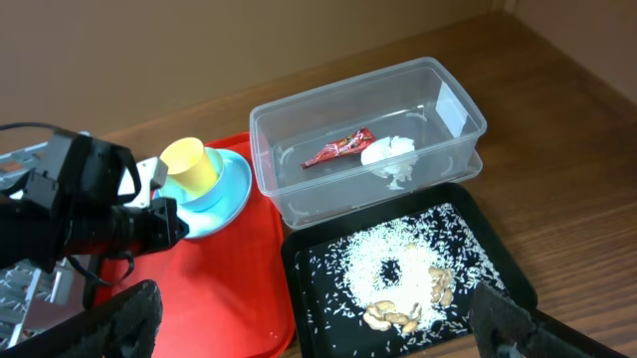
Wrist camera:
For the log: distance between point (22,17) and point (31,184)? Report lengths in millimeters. 430
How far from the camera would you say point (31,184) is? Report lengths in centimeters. 30
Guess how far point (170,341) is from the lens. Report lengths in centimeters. 43
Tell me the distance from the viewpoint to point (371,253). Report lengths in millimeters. 451
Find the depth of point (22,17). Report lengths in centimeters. 54
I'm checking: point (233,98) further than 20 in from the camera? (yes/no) yes
